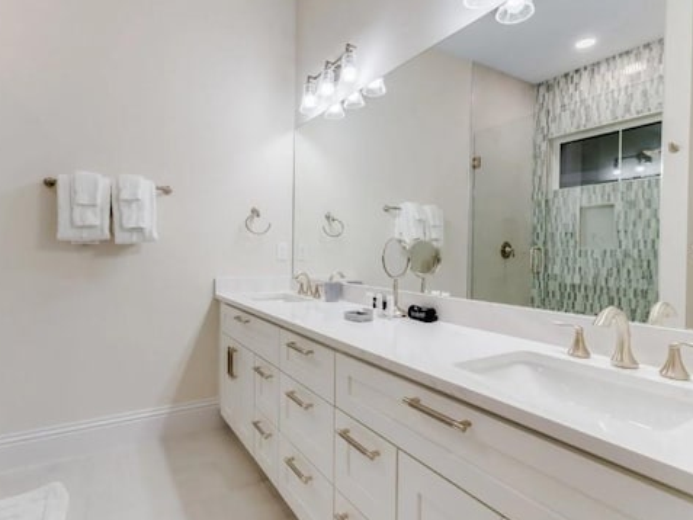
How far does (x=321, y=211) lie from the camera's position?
2478mm

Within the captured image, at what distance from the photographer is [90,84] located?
202 cm

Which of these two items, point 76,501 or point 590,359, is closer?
point 590,359

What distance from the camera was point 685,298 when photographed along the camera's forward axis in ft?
3.35

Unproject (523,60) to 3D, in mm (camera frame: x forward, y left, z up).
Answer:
(1381, -585, 670)

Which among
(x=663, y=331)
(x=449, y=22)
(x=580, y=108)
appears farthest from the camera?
(x=449, y=22)

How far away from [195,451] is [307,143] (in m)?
1.94

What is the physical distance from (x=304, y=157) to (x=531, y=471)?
224 centimetres

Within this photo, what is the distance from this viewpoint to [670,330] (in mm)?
1027

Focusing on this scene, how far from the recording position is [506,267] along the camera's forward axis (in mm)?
1446

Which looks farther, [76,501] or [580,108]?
[76,501]

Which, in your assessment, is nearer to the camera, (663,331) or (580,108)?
(663,331)

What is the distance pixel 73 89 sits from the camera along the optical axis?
1.98 meters

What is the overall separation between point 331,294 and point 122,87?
1627 millimetres

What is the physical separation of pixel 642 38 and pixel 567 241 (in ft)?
1.81

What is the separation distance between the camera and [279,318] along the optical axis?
62.3 inches

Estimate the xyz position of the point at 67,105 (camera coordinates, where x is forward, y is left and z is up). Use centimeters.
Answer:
(196, 146, 81)

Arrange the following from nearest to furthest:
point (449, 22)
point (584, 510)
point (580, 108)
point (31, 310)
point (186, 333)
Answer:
point (584, 510) → point (580, 108) → point (449, 22) → point (31, 310) → point (186, 333)

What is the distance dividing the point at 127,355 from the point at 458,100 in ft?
6.91

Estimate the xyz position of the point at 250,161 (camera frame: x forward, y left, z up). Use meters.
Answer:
(2.53, 0.63, 0.63)

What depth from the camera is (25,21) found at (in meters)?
1.86

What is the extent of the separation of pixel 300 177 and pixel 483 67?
1.41 meters

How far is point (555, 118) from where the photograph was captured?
4.24ft
